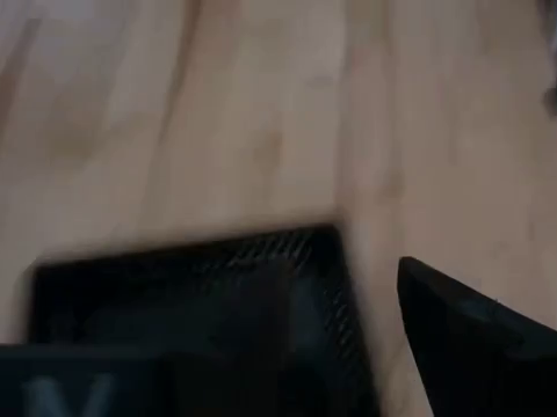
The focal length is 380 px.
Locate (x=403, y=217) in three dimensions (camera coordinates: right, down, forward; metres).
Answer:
(0.082, 0.006, 0.239)

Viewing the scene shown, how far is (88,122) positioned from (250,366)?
0.304m

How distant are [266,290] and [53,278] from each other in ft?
0.688

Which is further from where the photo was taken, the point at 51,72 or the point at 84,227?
the point at 51,72

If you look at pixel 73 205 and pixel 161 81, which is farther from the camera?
pixel 161 81

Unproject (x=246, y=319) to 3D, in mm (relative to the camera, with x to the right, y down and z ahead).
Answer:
(-6, 20, 68)

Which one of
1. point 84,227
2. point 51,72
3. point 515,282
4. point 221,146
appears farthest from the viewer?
point 51,72

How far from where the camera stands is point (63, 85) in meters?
0.329

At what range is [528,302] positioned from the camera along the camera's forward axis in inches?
8.39

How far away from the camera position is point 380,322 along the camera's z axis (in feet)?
0.708

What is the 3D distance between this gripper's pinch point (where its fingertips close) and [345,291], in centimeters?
12.2

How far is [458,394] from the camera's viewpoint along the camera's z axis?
0.229ft

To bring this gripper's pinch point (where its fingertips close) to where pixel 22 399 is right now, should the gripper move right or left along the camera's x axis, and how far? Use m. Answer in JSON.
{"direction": "left", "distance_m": 0.045}

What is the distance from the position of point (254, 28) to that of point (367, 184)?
18.7cm

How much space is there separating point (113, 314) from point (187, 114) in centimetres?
15.9

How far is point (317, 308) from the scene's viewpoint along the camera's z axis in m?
0.222

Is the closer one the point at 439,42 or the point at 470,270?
the point at 470,270

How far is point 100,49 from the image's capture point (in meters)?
0.342

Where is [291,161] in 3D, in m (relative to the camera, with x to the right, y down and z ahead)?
(0.010, -0.034, 0.271)

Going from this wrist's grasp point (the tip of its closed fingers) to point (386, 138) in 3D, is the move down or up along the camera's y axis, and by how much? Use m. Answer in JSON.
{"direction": "up", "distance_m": 0.074}

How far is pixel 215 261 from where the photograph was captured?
0.780 ft

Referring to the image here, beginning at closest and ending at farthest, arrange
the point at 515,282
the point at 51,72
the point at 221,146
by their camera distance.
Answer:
the point at 515,282
the point at 221,146
the point at 51,72

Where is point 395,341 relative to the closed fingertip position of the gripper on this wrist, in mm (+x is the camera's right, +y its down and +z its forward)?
(46, 57, 104)

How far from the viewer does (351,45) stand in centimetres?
32.0

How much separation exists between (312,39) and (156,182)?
7.13 inches

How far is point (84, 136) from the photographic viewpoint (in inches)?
12.03

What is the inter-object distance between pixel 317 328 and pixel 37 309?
165 mm
